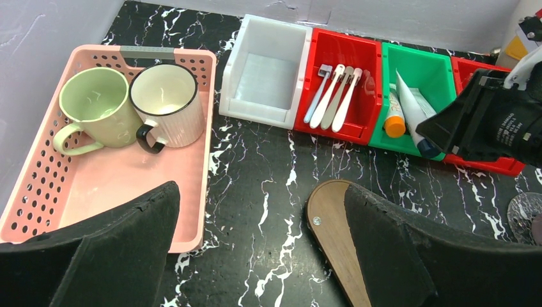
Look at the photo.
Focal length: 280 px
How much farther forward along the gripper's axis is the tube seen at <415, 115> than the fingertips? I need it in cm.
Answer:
~23.6 cm
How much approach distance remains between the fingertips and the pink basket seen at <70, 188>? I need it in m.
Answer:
~0.128 m
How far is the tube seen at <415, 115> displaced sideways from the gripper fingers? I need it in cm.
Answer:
23.1 cm to the right
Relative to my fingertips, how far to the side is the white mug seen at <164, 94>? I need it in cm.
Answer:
14.3 cm to the left
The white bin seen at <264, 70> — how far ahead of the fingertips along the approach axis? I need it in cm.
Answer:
~37.1 cm
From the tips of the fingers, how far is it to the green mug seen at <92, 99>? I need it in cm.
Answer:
~36.0 cm
